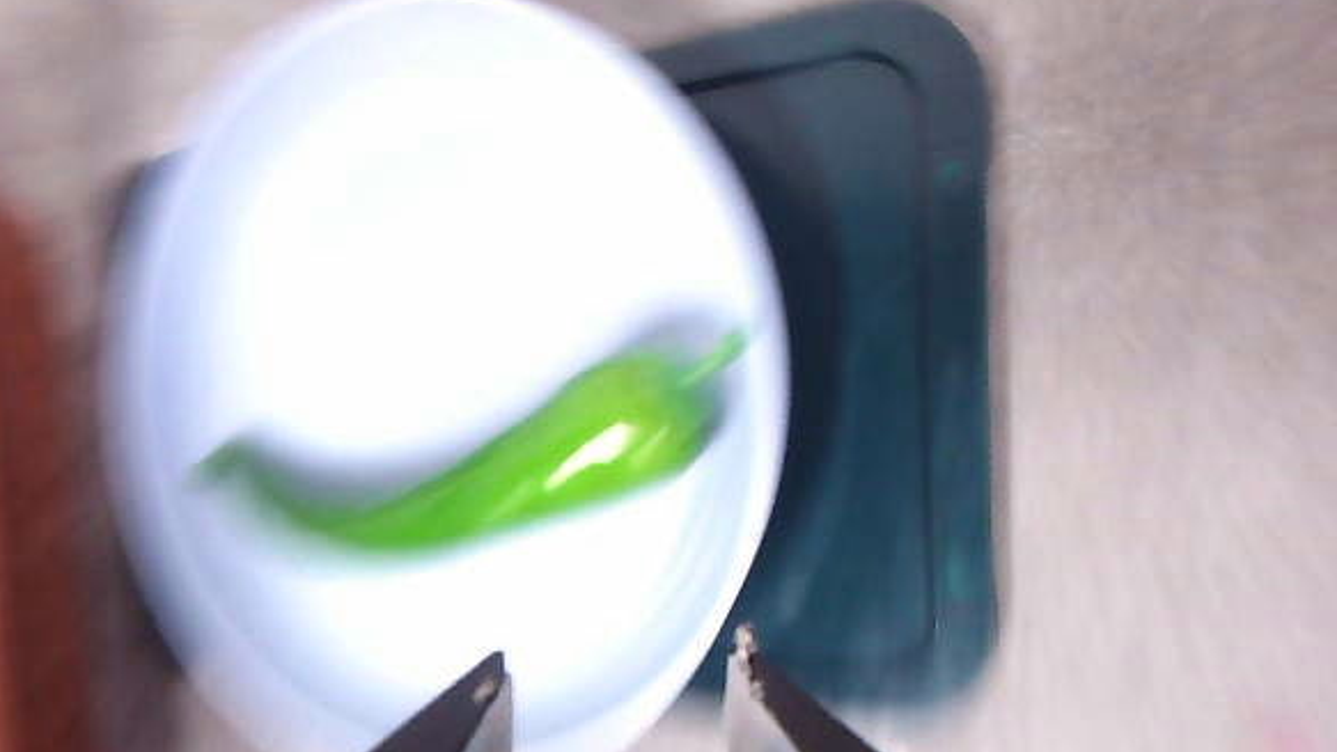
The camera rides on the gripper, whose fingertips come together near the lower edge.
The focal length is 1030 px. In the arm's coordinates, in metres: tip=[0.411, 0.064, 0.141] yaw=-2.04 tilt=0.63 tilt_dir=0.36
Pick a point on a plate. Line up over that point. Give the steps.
Plate: at (441, 186)
Where the gripper would land: (885, 631)
Error right in the image ~ -0.110 m
Error up in the image ~ 0.111 m
Image right, in the arm's axes = (cos(yaw), sin(yaw)) = (cos(-2.04), sin(-2.04)) = (-0.452, -0.892)
Image up, in the arm's axes = (-sin(yaw), cos(yaw)) = (0.892, -0.452)
Move = error right * image right + error up * image up = -0.110 * (-0.452, -0.892) + 0.111 * (0.892, -0.452) = (0.149, 0.048) m
New position = tip + move = (0.411, 0.064) + (0.149, 0.048) = (0.560, 0.112) m
Distance to move = sqrt(0.149**2 + 0.048**2) = 0.157 m
Already lined up (within 0.02 m)? 0.157 >= 0.02, so no
